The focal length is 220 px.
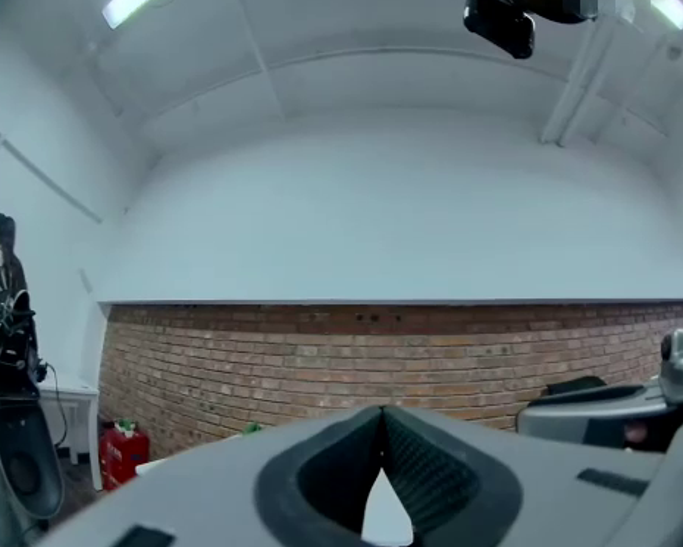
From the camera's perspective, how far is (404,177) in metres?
1.227

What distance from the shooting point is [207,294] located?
1166 mm

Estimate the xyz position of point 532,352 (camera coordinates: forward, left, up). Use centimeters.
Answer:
(79.4, -92.4, -36.9)

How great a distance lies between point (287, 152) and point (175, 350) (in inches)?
60.60

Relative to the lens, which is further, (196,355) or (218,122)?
(218,122)

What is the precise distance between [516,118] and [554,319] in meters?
1.751

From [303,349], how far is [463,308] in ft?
2.706

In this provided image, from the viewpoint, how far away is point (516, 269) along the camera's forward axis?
86.2 centimetres

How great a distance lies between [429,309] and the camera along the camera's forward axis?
101.0 centimetres

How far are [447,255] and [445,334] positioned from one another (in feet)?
1.247

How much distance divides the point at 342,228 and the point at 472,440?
112.7 cm

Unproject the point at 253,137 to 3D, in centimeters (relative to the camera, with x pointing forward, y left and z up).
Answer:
(179.3, 78.9, 118.8)

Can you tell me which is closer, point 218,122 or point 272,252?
point 272,252

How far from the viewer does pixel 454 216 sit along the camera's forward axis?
1.045 meters

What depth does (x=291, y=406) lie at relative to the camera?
949mm

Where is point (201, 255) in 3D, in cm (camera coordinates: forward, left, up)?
(130.4, 86.5, 12.7)

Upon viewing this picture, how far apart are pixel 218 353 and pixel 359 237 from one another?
1.009m

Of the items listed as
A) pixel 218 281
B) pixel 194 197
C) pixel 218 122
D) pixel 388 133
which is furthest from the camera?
pixel 218 122

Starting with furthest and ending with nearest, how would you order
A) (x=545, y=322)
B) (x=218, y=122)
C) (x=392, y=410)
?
(x=218, y=122), (x=545, y=322), (x=392, y=410)

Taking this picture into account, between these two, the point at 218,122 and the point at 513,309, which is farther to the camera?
the point at 218,122

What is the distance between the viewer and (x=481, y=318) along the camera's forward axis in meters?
0.932

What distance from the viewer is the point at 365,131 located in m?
1.503

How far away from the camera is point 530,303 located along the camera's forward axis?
81.2 centimetres
